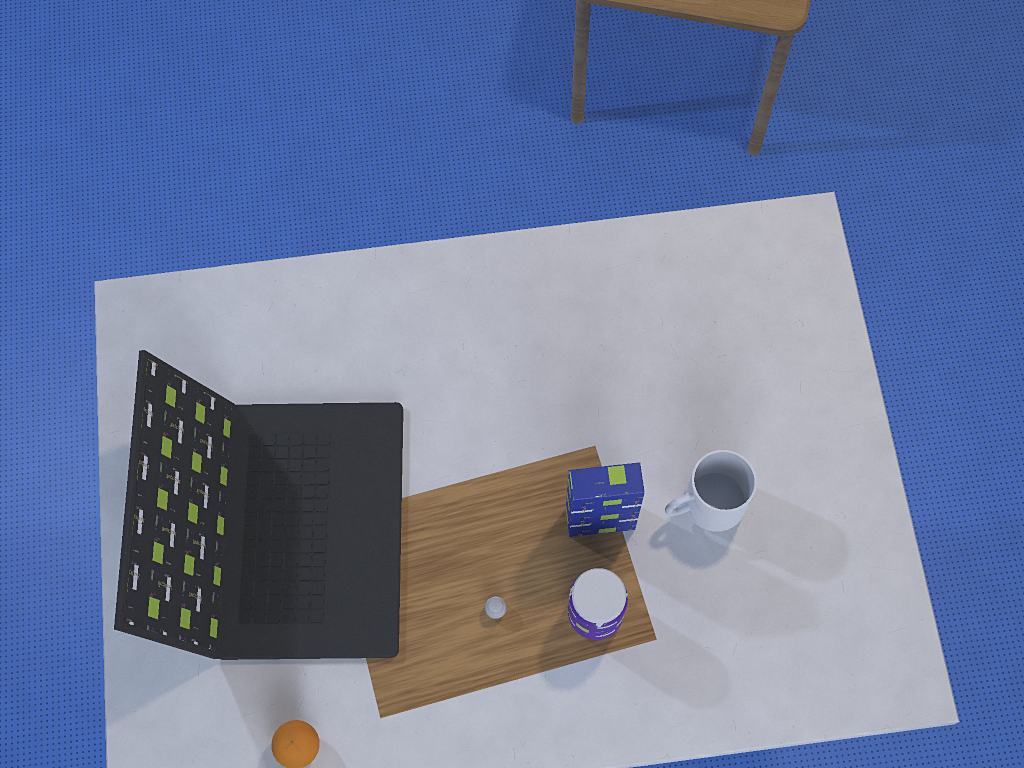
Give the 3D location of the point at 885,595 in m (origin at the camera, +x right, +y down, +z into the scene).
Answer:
(0.495, 0.280, 1.889)

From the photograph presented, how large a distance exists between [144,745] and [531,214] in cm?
148.7

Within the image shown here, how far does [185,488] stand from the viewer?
184.1 centimetres

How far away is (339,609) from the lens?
188.1 centimetres

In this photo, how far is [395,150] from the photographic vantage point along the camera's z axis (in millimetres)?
3024

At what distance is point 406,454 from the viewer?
196.9cm

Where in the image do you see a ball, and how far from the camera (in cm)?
(495, 607), 186.2 cm

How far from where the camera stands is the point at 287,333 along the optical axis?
203.7 centimetres

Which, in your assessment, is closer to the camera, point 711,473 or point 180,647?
point 180,647

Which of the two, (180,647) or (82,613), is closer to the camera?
(180,647)

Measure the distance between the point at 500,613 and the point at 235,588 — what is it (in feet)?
1.16

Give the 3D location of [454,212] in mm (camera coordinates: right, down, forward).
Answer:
(-120, -357, 2969)

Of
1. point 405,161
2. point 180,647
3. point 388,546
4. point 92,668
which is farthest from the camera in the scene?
point 405,161

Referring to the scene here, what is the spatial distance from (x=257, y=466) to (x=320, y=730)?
36.7cm

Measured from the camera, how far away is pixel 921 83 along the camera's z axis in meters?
3.06

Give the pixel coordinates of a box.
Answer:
[604, 499]

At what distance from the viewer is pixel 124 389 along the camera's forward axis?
201.0 cm

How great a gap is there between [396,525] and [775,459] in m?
0.53

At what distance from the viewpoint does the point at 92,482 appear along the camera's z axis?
277.1cm
